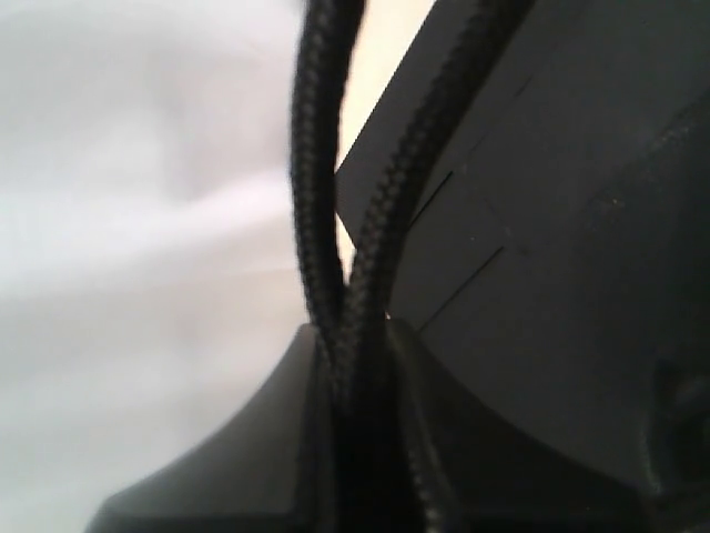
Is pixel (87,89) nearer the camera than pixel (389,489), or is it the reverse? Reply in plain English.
It looks like pixel (389,489) is nearer.

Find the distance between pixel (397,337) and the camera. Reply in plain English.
It's roughly 0.105 meters from the lens.

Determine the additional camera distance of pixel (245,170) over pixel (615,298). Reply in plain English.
Approximately 0.238 meters.

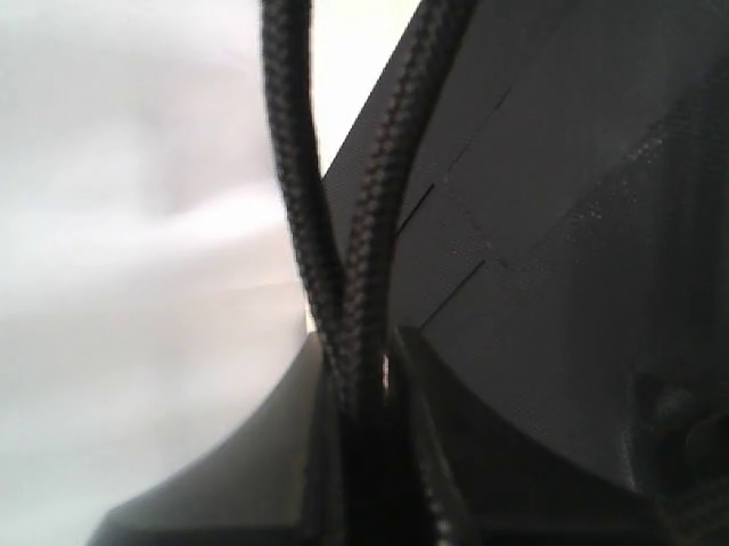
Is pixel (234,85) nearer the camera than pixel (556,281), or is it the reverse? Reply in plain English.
It looks like pixel (556,281) is nearer.

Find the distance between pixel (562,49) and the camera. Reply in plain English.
It's roughly 0.171 meters from the lens.

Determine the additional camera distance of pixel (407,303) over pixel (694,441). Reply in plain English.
Approximately 0.093 meters.

